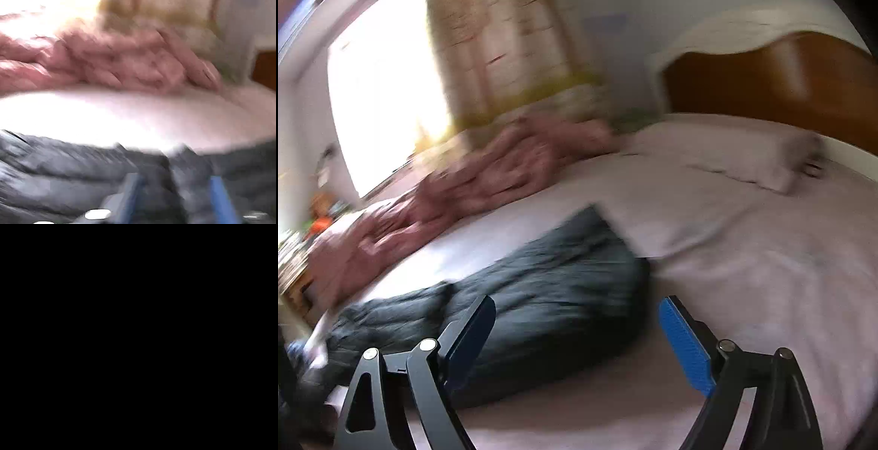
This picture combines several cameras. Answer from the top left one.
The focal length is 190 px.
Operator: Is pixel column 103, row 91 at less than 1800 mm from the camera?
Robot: yes
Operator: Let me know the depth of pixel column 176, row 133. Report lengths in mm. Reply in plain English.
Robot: Pixel column 176, row 133 is at a depth of 499 mm.
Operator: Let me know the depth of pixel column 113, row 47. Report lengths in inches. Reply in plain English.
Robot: Measured from the camera, pixel column 113, row 47 is 30.2 in away.
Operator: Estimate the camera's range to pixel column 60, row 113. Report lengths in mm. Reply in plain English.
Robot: From where the picture was taken, pixel column 60, row 113 is about 507 mm away.
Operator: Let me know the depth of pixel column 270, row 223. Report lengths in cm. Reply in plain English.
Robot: Looking through the camera, pixel column 270, row 223 is about 5.3 cm away.
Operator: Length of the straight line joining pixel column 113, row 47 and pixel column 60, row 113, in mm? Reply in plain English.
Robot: The vector from pixel column 113, row 47 to pixel column 60, row 113 has a length of 387 mm.
